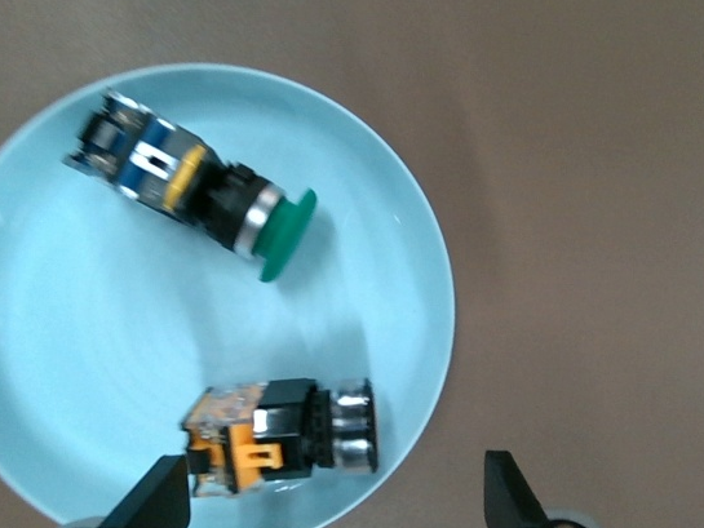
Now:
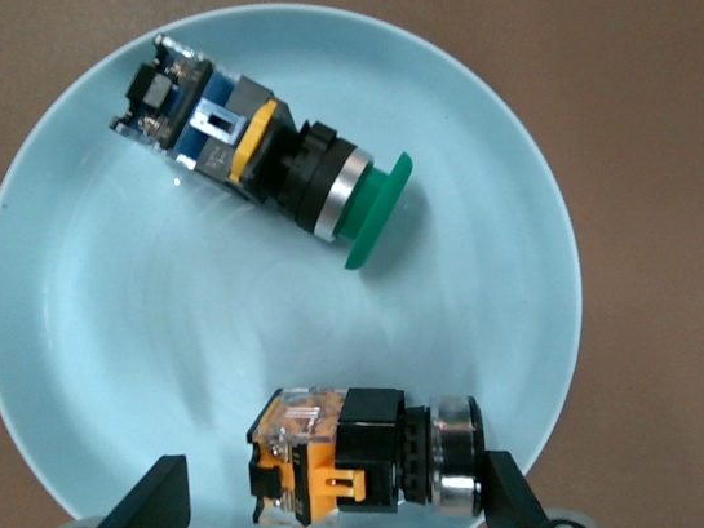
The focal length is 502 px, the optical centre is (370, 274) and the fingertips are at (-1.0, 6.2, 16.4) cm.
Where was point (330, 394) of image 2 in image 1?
[253, 387]
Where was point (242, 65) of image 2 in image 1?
[180, 109]
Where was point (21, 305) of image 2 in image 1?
out of view
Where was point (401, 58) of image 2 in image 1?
[312, 111]
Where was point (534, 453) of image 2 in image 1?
[422, 422]
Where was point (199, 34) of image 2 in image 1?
[144, 84]
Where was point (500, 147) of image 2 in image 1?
[393, 184]
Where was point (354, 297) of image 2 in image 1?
[272, 304]
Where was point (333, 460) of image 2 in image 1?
[252, 437]
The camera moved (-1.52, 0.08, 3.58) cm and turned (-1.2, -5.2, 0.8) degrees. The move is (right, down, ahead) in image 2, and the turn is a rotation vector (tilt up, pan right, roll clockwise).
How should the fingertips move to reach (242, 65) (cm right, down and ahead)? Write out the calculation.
Match in image 1: (180, 109)
Lens distortion: small
Without the rotation = (180, 109) rotated by (1.2, 5.2, -0.8) degrees = (227, 105)
Shift in y = 105 - 65 = 40 px
Pixels from centre = 105 - 274 = -169 px
Depth = (focal length * move down - pixels from centre * move ahead) / shift = (502 * 0.08 - (-169) * 3.58) / 40 = (40.16 - (-605.02)) / 40 = 645.18 / 40 = 16.1 cm
Right of the camera = (x - centre x) * depth / focal length = (242 - 370) * 16.1 / 502 = -4.1 cm
Down from the camera = (y - centre y) * depth / focal length = (65 - 274) * 16.1 / 502 = -6.7 cm
From the fingertips = (right, down, depth) - fingertips = (-4.1, -6.7, 16.1) - (-1.0, 6.2, 16.4) = (-3.1, -12.9, -0.3) cm
Would closing now pinch that exact spot? no
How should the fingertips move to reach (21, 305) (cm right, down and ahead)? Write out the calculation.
Match in image 1: out of view, so can't triangulate
Estimated depth ≈ 15.7 cm
Right of the camera ≈ -11.1 cm
Down from the camera ≈ 1.0 cm
From the fingertips = (right, down, depth) - fingertips = (-11.1, 1.0, 15.7) - (-1.0, 6.2, 16.4) = (-10.1, -5.2, -0.7) cm
Would closing now pinch that exact spot? no
